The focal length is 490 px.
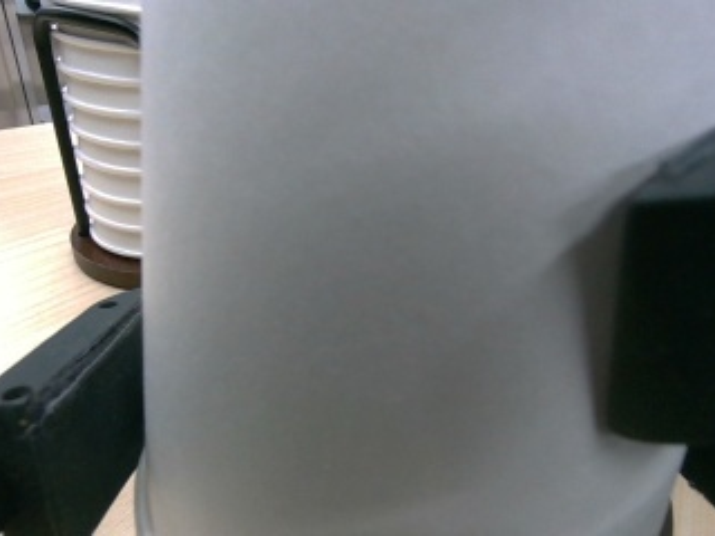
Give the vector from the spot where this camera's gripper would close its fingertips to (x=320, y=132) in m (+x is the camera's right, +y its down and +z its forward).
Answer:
(-0.013, -0.021, -0.065)

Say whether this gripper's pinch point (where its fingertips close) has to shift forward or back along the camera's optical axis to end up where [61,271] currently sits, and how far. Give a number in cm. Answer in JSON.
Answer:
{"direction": "forward", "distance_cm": 14.8}

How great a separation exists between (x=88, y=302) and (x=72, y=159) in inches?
2.88

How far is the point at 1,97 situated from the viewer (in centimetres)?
136.7

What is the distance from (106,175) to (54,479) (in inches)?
7.98

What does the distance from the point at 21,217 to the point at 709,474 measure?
0.360 meters

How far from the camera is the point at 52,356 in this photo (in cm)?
7.0

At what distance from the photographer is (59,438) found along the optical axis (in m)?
0.062

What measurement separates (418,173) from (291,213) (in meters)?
0.014

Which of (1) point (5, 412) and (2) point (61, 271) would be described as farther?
(2) point (61, 271)

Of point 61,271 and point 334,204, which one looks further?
point 61,271

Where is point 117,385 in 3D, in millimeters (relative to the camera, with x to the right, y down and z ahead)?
(-36, 18, 73)

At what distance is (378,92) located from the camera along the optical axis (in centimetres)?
4.7

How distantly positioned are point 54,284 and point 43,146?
0.220 m

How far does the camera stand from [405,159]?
0.049 m

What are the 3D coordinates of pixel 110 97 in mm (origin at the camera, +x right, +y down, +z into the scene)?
(-108, -75, 211)

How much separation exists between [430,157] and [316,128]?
0.038 feet

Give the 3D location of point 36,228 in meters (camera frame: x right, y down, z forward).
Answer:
(-0.197, -0.024, 0.295)

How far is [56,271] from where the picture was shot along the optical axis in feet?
0.858

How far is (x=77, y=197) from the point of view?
253mm

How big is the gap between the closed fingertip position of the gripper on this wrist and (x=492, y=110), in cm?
7.0

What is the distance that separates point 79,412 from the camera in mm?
65

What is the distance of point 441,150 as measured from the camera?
4.9 cm
